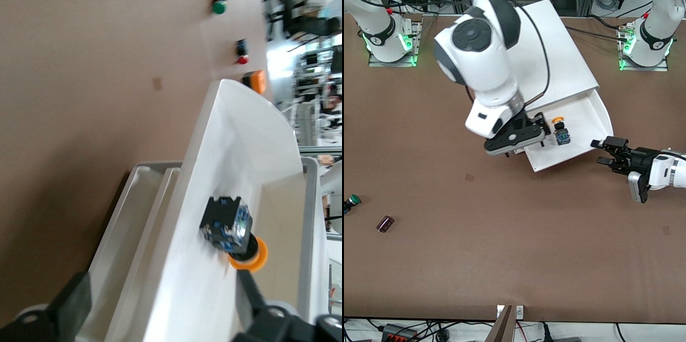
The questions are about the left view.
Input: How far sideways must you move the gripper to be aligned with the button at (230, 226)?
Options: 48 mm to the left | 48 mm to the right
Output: 48 mm to the right
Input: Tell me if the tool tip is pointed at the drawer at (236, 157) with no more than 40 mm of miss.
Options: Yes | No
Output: No
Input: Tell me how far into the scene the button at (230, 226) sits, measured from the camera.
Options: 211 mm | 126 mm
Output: 211 mm
